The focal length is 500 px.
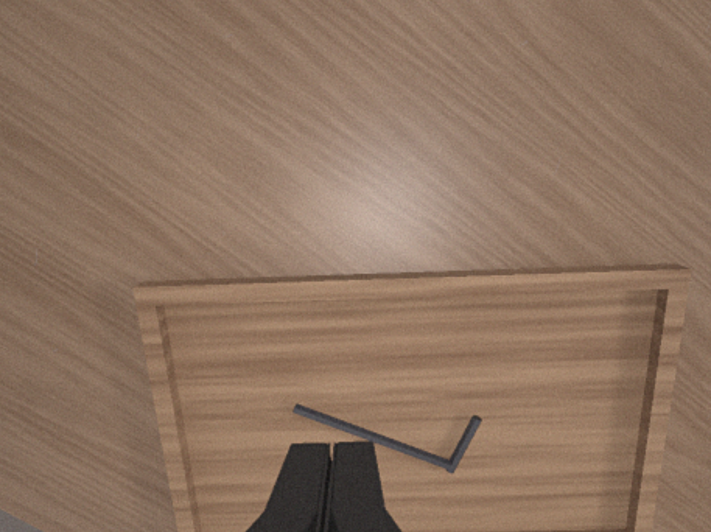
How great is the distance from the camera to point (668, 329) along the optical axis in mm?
196

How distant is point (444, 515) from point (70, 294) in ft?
0.643

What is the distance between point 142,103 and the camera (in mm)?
198

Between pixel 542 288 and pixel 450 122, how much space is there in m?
0.074

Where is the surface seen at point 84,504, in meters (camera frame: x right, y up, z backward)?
(-0.132, -0.117, -0.240)

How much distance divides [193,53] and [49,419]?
0.570 ft

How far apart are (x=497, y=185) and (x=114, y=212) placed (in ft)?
0.506

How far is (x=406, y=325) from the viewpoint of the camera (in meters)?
0.209

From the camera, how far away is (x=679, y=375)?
211mm

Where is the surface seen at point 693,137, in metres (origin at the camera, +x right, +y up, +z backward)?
(0.130, 0.049, -0.190)

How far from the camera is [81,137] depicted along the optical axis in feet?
0.663

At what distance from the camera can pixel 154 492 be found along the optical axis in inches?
9.30

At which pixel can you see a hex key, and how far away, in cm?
(395,444), 21.7 cm

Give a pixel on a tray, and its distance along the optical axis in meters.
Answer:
(420, 385), 0.214 meters

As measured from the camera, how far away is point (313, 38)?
0.190 m

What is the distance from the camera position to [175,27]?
192 mm
